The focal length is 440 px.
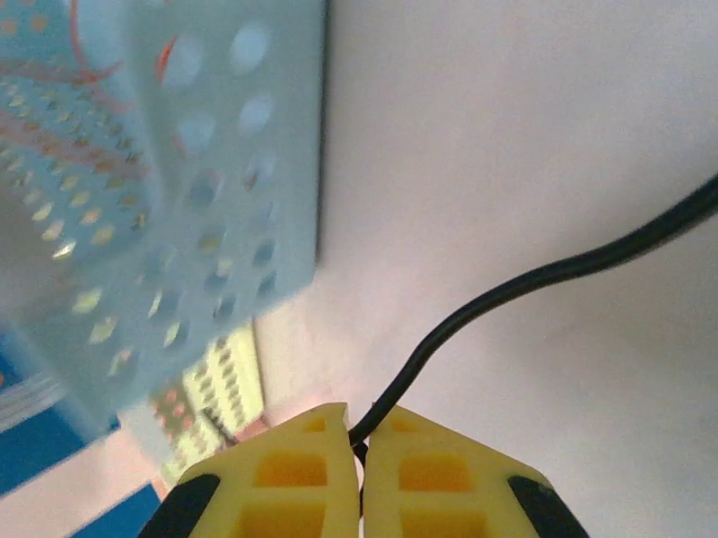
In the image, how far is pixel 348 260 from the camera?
0.140 m

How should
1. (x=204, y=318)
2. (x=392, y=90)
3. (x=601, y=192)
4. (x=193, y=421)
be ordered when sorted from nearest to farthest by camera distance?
(x=601, y=192), (x=392, y=90), (x=204, y=318), (x=193, y=421)

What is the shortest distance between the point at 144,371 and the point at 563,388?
99mm

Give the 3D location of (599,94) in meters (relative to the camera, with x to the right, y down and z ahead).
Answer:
(0.035, -0.025, 0.062)

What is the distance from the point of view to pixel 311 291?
6.83 inches

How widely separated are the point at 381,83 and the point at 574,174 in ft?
0.150

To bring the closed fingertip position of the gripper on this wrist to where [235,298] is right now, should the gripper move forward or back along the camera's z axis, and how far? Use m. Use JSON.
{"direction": "forward", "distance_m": 0.029}

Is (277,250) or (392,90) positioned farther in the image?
(277,250)

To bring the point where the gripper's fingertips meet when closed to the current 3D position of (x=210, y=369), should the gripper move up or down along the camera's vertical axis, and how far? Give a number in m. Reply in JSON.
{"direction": "down", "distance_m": 0.024}

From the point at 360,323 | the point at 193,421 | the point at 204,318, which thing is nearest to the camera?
the point at 204,318

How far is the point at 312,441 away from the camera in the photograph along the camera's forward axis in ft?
0.243

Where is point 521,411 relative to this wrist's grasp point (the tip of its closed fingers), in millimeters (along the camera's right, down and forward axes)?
(38, 1, 12)

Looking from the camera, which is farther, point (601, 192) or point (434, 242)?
point (434, 242)

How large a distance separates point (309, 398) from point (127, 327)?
158 mm

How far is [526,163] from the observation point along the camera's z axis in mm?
76

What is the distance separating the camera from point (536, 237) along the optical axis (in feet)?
0.266

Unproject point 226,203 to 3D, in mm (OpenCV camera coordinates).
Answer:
(-29, -14, 97)

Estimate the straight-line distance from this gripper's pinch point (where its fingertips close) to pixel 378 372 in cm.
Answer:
6.5

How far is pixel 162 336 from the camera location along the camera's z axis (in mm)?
108

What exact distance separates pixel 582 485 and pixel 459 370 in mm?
38

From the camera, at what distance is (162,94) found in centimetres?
7.0

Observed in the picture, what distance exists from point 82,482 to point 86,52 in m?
0.861

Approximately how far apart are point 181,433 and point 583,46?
278 mm

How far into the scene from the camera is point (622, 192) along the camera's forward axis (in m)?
0.066

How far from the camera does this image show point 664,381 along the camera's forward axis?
0.073 metres

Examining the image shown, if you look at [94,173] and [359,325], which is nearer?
[94,173]

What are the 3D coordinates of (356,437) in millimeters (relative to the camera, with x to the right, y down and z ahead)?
(0, 29, 76)
